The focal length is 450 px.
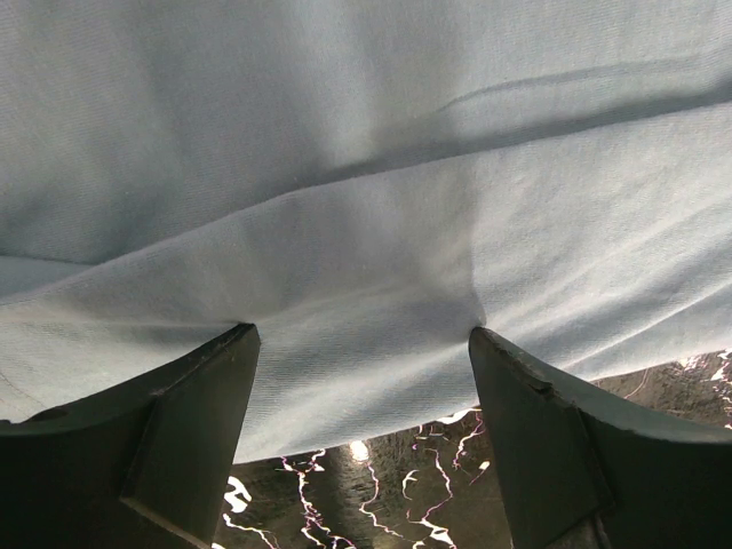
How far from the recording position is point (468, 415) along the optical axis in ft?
0.65

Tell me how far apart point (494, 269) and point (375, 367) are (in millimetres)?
52

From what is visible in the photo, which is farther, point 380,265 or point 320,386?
point 320,386

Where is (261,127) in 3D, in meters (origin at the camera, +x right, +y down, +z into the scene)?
(-0.027, -0.038, 0.113)

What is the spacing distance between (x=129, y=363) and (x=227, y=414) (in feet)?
0.16

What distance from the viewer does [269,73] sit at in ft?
0.35

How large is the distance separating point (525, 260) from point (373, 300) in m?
0.05

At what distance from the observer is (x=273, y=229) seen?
0.12 m

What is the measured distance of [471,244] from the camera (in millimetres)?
137

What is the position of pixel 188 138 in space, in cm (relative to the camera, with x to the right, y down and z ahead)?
(-4.6, -3.5, 11.2)

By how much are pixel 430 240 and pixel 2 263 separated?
0.393 feet

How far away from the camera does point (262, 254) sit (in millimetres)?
127

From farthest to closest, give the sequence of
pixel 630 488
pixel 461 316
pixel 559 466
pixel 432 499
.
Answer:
pixel 432 499 > pixel 461 316 > pixel 559 466 > pixel 630 488

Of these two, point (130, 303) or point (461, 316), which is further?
point (461, 316)

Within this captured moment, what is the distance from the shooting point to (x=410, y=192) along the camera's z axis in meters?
0.13

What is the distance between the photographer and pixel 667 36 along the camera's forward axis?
114 millimetres

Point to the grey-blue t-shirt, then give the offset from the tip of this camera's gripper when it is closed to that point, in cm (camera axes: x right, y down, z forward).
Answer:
(378, 206), offset (0.5, -4.0, -2.4)

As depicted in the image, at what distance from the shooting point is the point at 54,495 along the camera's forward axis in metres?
0.06
